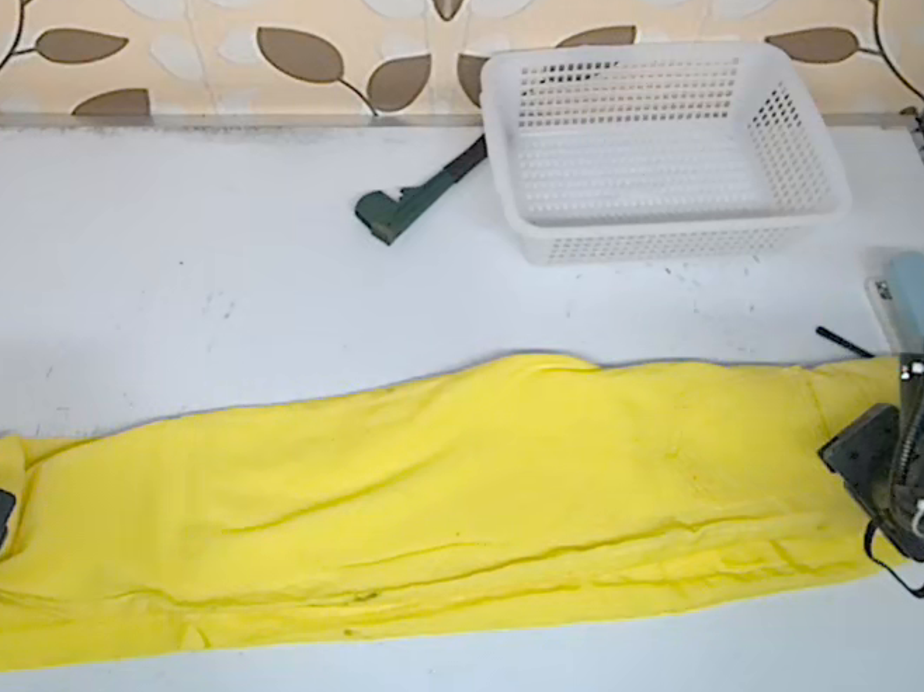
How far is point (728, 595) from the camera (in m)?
0.88
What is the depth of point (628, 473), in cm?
93.4
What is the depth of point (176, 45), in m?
1.18
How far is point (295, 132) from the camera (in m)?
1.23
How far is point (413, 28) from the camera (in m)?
1.16
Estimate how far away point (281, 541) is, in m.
0.91
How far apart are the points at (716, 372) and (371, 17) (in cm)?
52.8
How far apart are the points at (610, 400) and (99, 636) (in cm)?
49.2
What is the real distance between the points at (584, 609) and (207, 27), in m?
0.72
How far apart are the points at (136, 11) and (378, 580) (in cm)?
66.8
